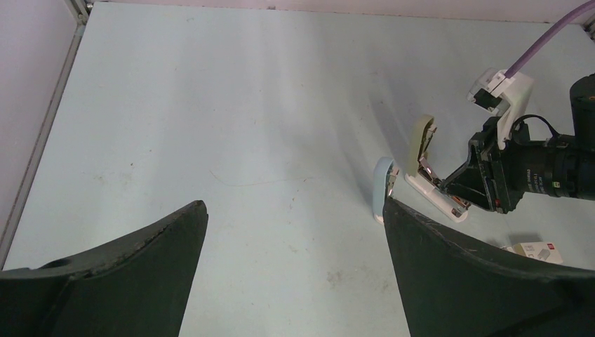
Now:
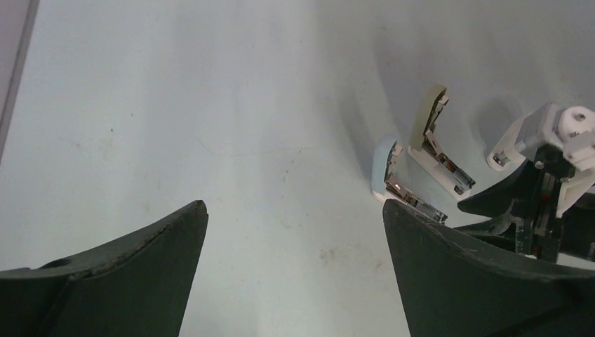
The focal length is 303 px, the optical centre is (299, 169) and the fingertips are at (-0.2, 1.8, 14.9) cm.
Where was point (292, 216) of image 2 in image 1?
[299, 241]
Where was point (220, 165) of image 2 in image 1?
[231, 194]
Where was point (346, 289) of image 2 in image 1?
[354, 311]
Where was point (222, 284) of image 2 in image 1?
[232, 308]
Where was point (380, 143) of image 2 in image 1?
[378, 166]
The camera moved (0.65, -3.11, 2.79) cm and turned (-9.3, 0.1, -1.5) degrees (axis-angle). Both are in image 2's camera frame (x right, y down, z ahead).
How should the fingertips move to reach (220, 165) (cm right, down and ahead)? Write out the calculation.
In image 1: (231, 194)
Lens distortion: small
Corrected for the turn = (231, 194) rotated by (9.3, -0.1, 1.5) degrees = (230, 143)
Disparity in y = 143 - 165 = -22 px
Pixels from centre = 143 - 169 = -26 px
Depth = (focal length * move down - pixels from centre * move ahead) / disparity = (303 * (-3.11) - (-26) * 2.79) / (-22) = (-942.33 - (-72.54)) / (-22) = -869.79 / (-22) = 39.5 cm
Right of the camera = (x - centre x) * depth / focal length = (220 - 299) * 39.5 / 303 = -10.3 cm
Down from the camera = (y - centre y) * depth / focal length = (165 - 169) * 39.5 / 303 = -0.5 cm
Offset = (right, down, depth) - fingertips = (-10.3, -0.5, 39.5) - (-0.2, 1.8, 14.9) = (-10.1, -2.3, 24.6) cm
Between the fingers? no
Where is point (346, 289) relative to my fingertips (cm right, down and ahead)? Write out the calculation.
In image 1: (354, 311)
Lens distortion: small
Corrected for the turn = (354, 311) rotated by (9.3, -0.1, 1.5) degrees = (347, 256)
Disparity in y = 256 - 289 = -33 px
Pixels from centre = 256 - 169 = 87 px
Depth = (focal length * move down - pixels from centre * move ahead) / disparity = (303 * (-3.11) - 87 * 2.79) / (-33) = (-942.33 - 242.73) / (-33) = -1185.06 / (-33) = 35.9 cm
Right of the camera = (x - centre x) * depth / focal length = (346 - 299) * 35.9 / 303 = 5.6 cm
Down from the camera = (y - centre y) * depth / focal length = (289 - 169) * 35.9 / 303 = 14.2 cm
Offset = (right, down, depth) - fingertips = (5.6, 14.2, 35.9) - (-0.2, 1.8, 14.9) = (5.8, 12.4, 21.0) cm
Between the fingers? no
